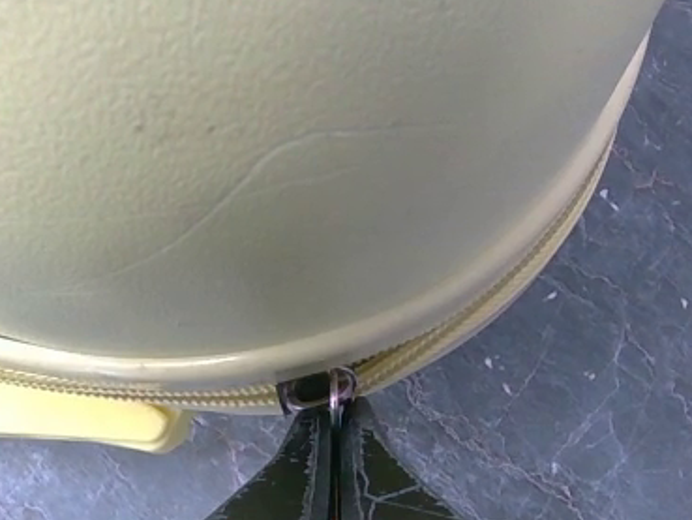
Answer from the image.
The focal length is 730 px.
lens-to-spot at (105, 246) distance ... 7.9 centimetres.
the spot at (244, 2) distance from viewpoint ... 6.5 centimetres.
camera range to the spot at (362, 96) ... 7.5 centimetres.
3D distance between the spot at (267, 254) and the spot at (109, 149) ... 2.3 centimetres.
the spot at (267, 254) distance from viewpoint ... 8.7 centimetres.
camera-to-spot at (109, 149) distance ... 7.1 centimetres.
